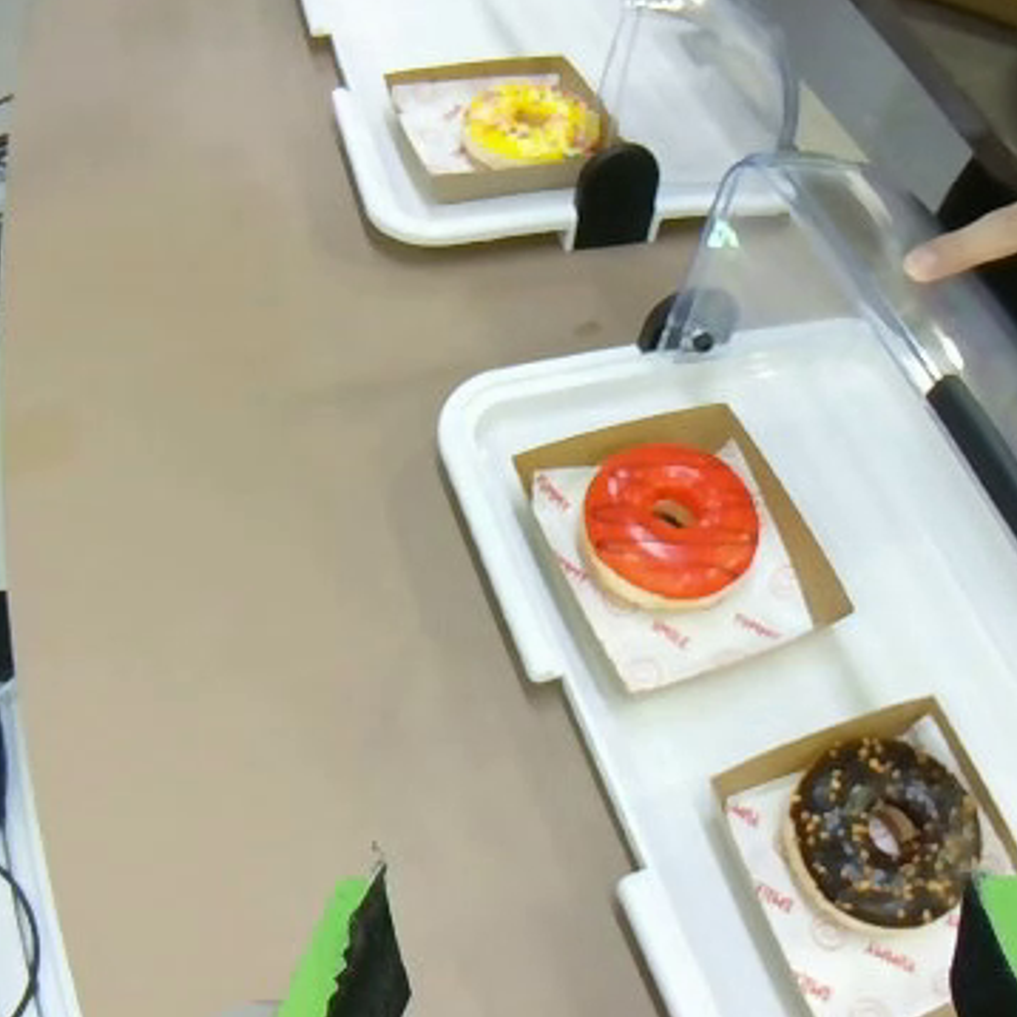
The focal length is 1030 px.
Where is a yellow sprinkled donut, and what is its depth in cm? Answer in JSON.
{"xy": [518, 123], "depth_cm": 64.9}
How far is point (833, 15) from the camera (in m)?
2.704
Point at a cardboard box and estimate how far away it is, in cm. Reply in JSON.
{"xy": [467, 186], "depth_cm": 61.3}
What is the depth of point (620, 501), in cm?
50.2
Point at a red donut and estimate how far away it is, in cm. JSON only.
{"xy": [669, 512], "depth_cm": 52.3}
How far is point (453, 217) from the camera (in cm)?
59.6
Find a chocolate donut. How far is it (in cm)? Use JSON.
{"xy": [884, 833], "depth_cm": 45.1}
